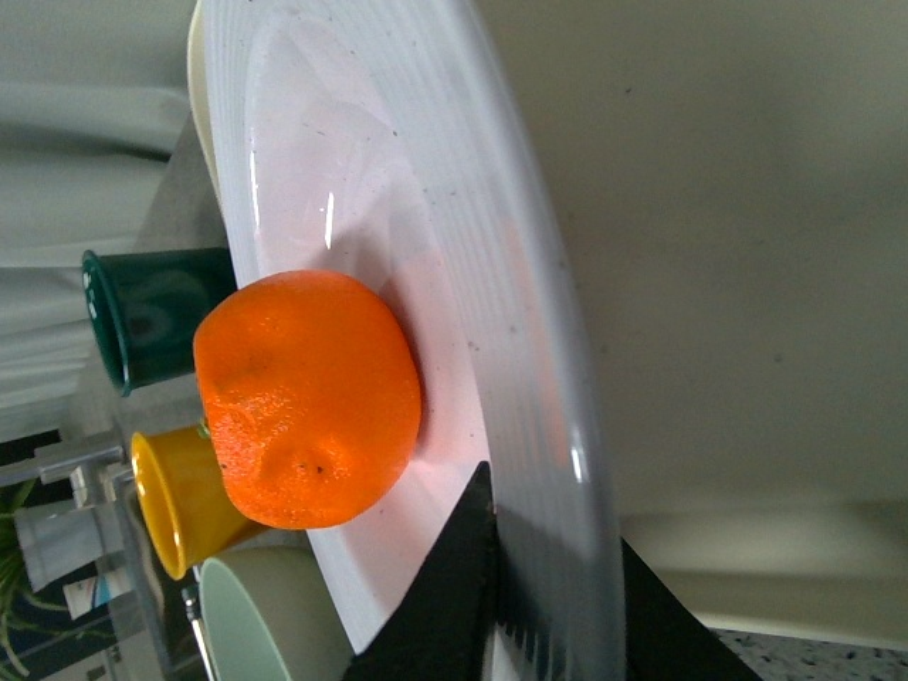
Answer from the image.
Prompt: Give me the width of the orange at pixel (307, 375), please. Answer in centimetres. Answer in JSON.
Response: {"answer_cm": 5.5}

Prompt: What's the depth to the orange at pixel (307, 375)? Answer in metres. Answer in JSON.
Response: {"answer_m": 0.140}

